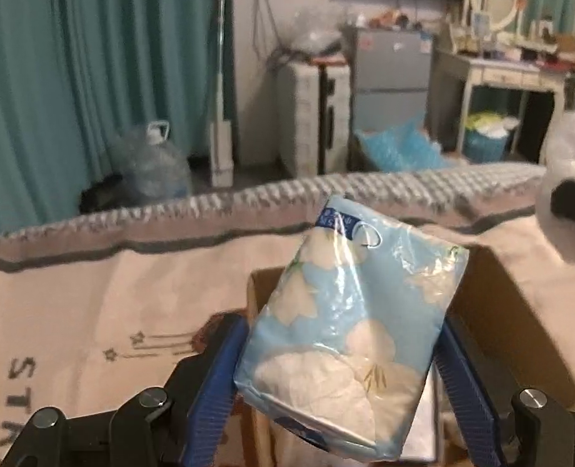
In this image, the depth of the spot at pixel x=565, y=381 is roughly 0.207 m.
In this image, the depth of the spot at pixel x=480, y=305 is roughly 0.328 m.
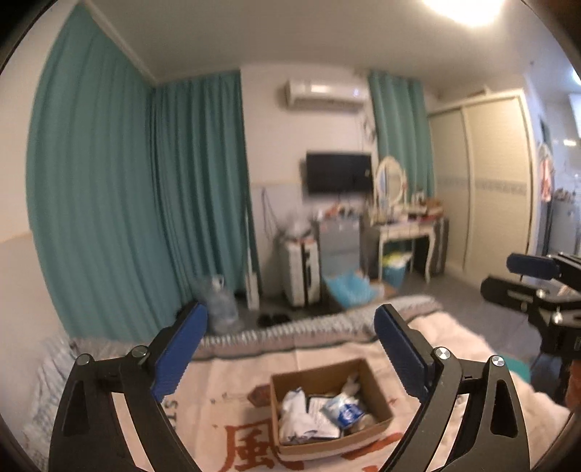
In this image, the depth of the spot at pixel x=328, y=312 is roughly 1.906 m.
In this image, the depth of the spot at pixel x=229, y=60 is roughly 1.605 m.
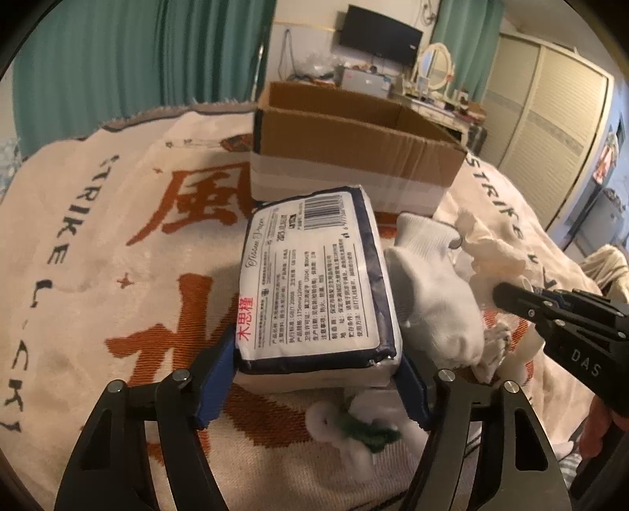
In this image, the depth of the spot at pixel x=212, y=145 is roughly 0.337 m.
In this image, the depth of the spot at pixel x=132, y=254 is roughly 0.195 m.
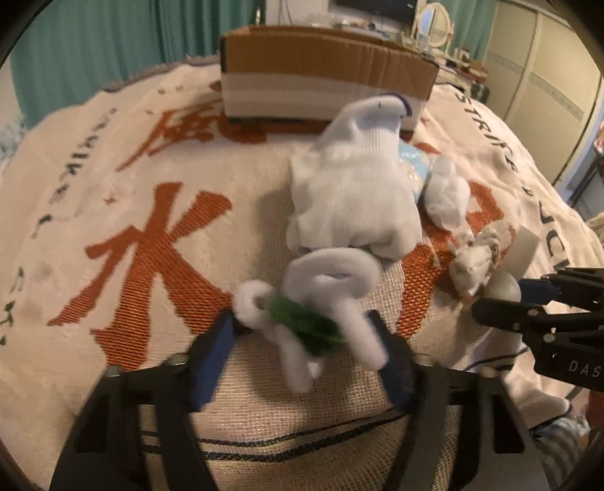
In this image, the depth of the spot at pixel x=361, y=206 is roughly 0.097 m.
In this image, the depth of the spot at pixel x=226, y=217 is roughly 0.160 m.
